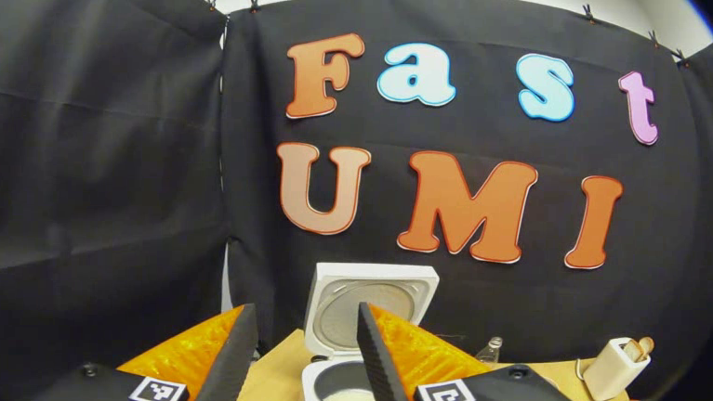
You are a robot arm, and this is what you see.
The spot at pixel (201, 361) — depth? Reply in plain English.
Relative to the camera, the spot at pixel (201, 361) sits at a depth of 8.3 cm.

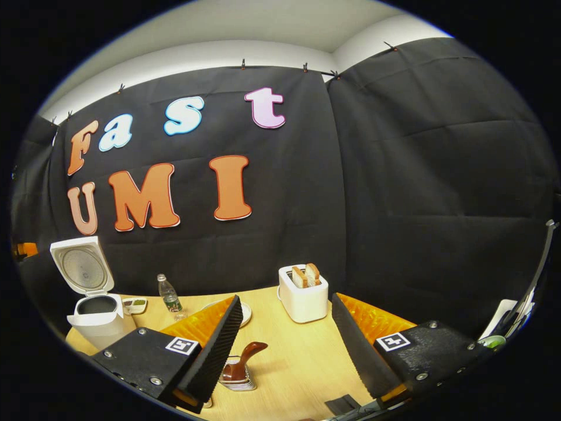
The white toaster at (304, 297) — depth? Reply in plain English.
Relative to the camera, the white toaster at (304, 297) sits at a depth of 47.6 cm.

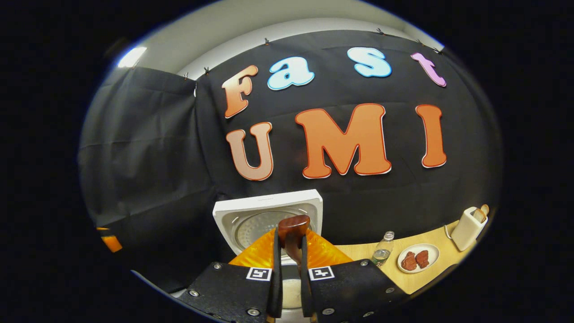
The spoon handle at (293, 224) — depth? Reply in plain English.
Relative to the camera, the spoon handle at (293, 224) sits at a depth of 11.4 cm.

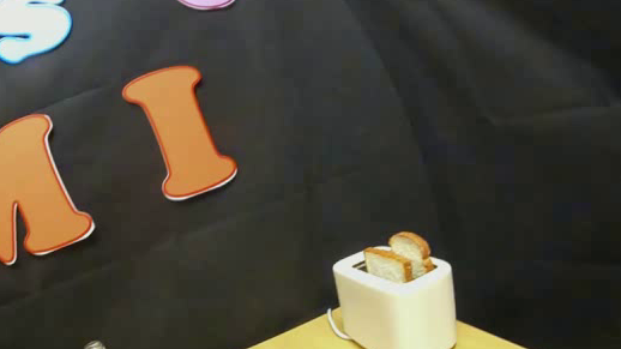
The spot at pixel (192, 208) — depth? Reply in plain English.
Relative to the camera, the spot at pixel (192, 208) sits at a depth of 74.7 cm.

